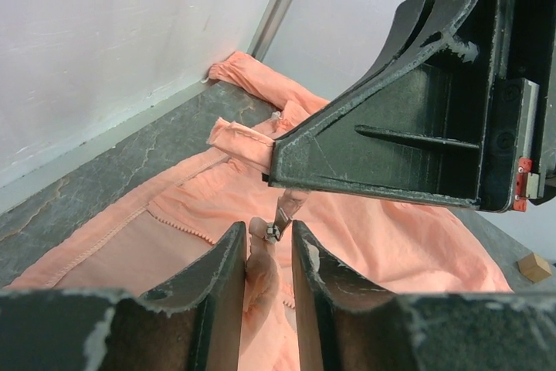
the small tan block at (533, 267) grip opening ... 0.04 m
